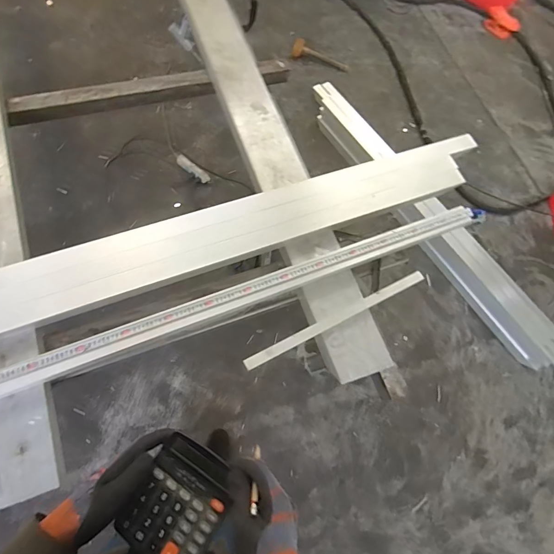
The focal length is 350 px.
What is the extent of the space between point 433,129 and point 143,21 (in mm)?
1665

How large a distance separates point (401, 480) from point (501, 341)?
721 millimetres

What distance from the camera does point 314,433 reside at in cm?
140.0

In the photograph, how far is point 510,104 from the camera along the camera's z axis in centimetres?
223.0

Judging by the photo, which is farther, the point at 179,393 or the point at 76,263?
the point at 179,393

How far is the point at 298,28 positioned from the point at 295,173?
5.340 feet

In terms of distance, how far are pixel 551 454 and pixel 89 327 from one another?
1.770 m

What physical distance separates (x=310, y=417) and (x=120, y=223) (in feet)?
3.670

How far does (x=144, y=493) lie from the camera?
1.469 feet

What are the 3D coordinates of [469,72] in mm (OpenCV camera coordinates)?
(1150, -1266, 2328)

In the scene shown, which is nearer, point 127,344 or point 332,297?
point 127,344

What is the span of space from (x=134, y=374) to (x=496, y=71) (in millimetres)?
2578

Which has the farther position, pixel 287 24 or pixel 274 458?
pixel 287 24

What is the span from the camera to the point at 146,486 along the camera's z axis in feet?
1.478

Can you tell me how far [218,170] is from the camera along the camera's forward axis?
163.9cm

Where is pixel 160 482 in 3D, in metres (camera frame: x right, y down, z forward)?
(-0.156, 0.268, 0.457)

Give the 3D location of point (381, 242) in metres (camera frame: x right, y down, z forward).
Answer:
(0.257, -0.092, 0.954)

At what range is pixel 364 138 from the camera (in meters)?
1.789

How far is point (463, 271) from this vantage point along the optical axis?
5.742ft

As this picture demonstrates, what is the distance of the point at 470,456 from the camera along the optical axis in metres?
1.521

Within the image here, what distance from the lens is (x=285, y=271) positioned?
34.32 inches

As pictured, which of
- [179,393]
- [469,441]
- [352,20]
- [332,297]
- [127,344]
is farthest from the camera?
[352,20]

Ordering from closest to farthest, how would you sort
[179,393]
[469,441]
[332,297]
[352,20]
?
[332,297]
[179,393]
[469,441]
[352,20]
